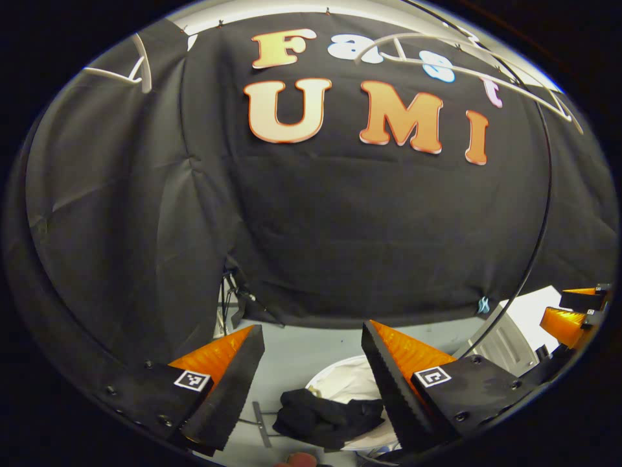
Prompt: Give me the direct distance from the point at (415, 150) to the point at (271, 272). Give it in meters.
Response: 0.935 m

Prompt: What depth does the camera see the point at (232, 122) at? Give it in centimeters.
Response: 69.2 cm

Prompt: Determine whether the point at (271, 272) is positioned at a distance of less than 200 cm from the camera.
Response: yes

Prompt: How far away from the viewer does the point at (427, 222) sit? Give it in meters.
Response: 0.822 m

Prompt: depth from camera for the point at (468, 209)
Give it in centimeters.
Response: 72.6 cm

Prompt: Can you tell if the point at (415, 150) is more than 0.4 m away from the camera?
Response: yes

